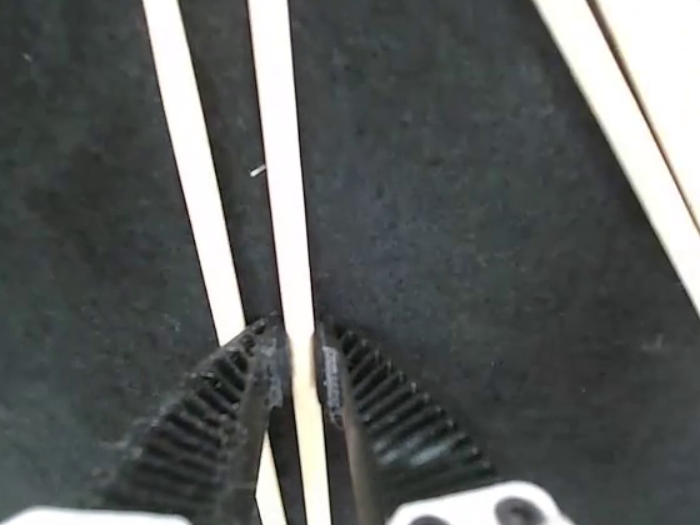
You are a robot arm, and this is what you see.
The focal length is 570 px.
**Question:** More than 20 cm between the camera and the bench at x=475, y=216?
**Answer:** no

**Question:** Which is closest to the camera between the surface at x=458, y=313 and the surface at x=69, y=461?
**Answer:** the surface at x=458, y=313

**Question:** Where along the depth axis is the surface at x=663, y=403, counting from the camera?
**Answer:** roughly 12.7 cm

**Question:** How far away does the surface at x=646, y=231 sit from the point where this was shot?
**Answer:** roughly 10.8 cm

